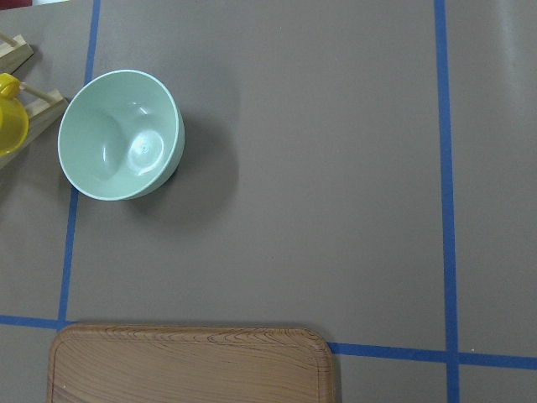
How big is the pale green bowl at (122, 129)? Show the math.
Real span ≈ 13.0 cm
Edge pixels: (61, 165), (176, 108)
Span in the image = √((176 - 61)² + (165 - 108)²) = 128 px
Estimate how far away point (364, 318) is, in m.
0.36
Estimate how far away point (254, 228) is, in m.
0.40
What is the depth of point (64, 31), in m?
0.49
